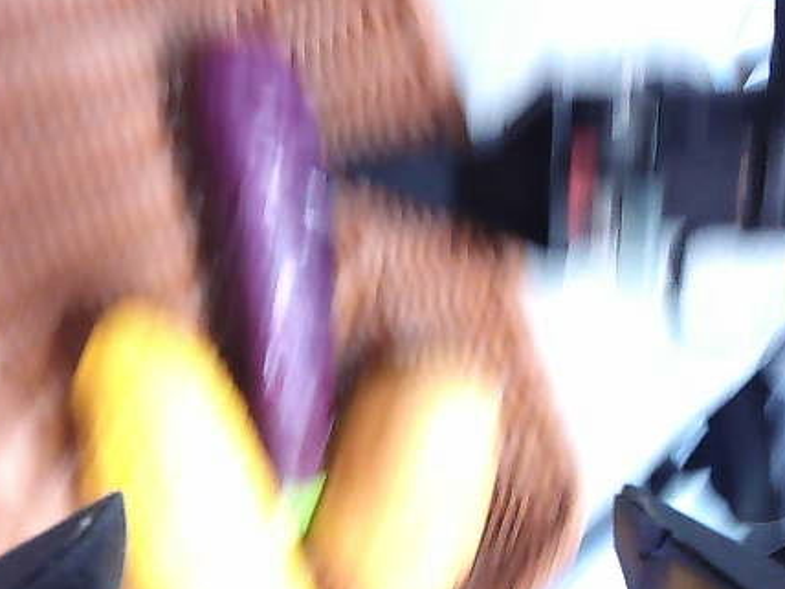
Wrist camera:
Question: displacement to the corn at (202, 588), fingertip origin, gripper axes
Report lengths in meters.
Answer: Left: 0.050 meters; down: 0.082 meters; forward: 0.093 meters

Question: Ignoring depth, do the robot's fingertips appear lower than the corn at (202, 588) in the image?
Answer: No

